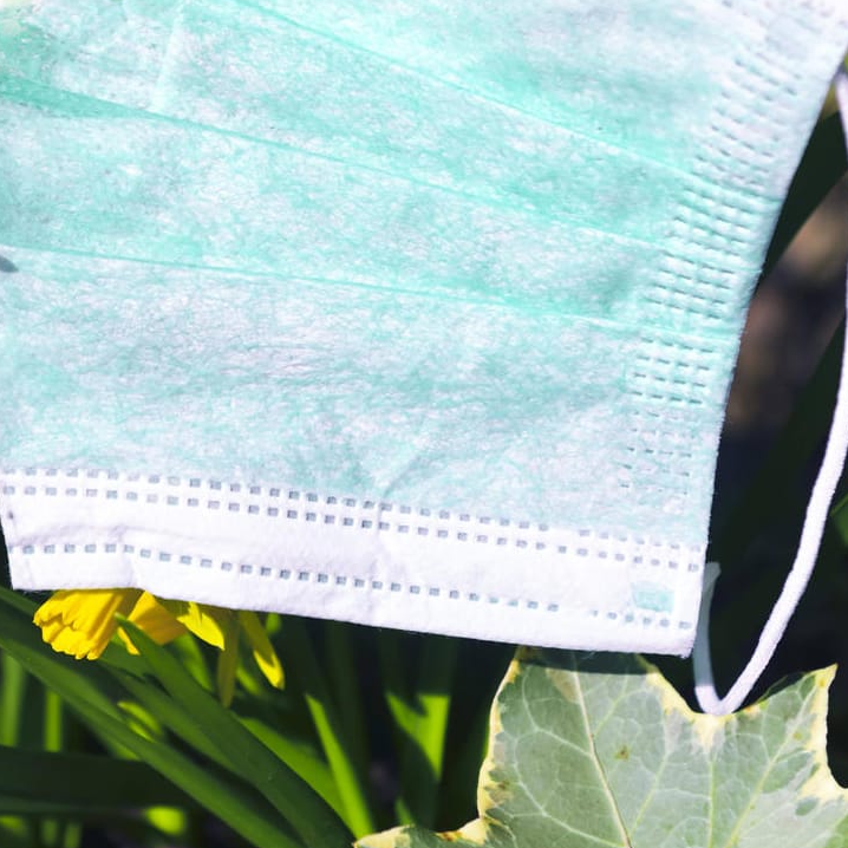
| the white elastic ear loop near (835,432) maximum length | 7.9cm |
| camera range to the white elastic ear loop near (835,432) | 25.6cm |
